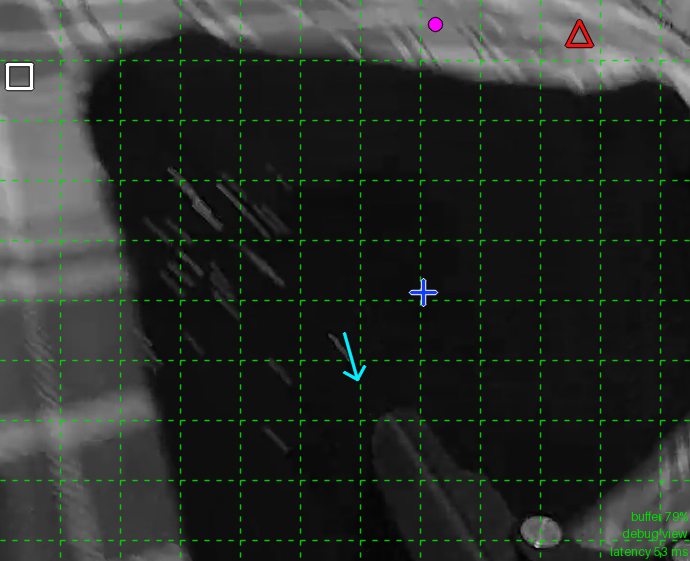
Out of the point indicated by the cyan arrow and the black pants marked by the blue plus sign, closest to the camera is the point indicated by the cyan arrow.
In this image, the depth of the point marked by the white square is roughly 185 millimeters.
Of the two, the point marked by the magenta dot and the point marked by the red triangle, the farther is the point marked by the red triangle.
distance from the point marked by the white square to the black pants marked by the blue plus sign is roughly 167 millimeters
